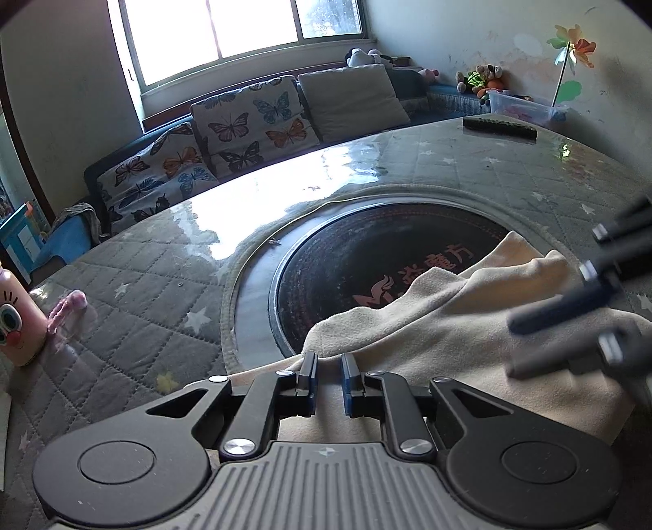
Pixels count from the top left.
The point at (x=227, y=135) is how far from the point at (x=368, y=207)? In cm, please. Digits only. 145.1
Let me check the distance from the point at (x=547, y=156) to the point at (x=183, y=479). In cm, please. Digits only. 59.9
Can you estimate how far the point at (x=449, y=121) is from the point at (x=287, y=322)? In cm, please. Digits only. 59.9
Has the point at (x=547, y=156) got more than 20 cm of space between it and the camera? True or false? True.
Find which of the point at (x=227, y=135) and the point at (x=183, y=479) lies farther from the camera. point at (x=227, y=135)
camera to the point at (x=449, y=121) distance pls
In cm, please. Digits only. 56.2
